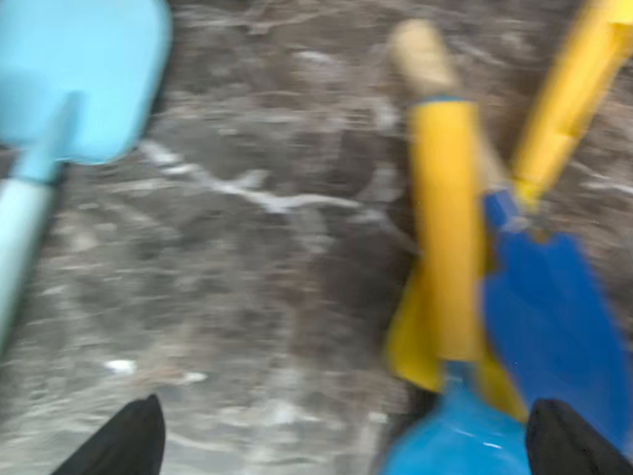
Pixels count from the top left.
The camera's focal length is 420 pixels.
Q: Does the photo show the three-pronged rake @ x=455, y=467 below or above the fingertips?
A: Below.
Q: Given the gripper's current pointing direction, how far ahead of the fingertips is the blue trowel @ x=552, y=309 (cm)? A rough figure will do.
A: 9cm.
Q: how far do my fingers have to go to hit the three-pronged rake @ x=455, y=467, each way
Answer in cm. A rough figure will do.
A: 5cm right / 9cm down / 4cm forward.
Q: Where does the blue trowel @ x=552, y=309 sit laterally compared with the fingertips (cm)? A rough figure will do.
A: 9cm right.
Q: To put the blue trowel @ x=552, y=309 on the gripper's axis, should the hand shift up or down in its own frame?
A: Down.
